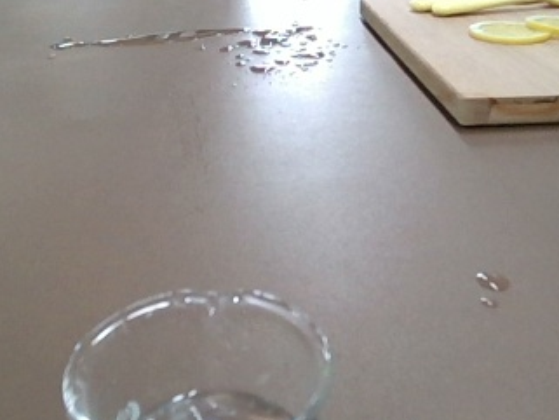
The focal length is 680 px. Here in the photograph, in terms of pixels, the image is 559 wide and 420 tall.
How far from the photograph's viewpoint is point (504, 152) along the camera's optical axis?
1.165ft

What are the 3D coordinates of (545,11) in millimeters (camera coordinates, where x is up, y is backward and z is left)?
(170, -583, -227)

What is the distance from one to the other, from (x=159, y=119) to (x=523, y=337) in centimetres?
26.6

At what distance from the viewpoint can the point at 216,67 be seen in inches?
20.49

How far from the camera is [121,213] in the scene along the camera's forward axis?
304 millimetres

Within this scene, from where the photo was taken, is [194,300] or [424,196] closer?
[194,300]

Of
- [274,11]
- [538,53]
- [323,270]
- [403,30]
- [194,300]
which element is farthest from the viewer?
[274,11]

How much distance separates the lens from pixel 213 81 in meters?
0.486

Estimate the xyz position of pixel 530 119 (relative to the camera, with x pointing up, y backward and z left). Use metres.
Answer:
(0.051, -0.385, -0.140)

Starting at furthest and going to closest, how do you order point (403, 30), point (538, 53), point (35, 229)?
1. point (403, 30)
2. point (538, 53)
3. point (35, 229)

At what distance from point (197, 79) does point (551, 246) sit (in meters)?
0.298

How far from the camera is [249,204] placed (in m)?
0.309

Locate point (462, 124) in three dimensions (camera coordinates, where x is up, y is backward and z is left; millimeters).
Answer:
(49, -387, -103)

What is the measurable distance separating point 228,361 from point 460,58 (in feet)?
1.041

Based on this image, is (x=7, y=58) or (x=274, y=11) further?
(x=274, y=11)

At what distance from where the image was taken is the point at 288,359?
0.684 feet

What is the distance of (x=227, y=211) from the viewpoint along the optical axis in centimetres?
30.4

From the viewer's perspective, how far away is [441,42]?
19.42 inches

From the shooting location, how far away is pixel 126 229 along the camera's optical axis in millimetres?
291

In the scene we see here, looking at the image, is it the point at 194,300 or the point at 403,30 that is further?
the point at 403,30

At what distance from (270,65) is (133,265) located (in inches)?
11.55

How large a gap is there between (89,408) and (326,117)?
26.4 centimetres

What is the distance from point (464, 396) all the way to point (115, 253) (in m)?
0.146
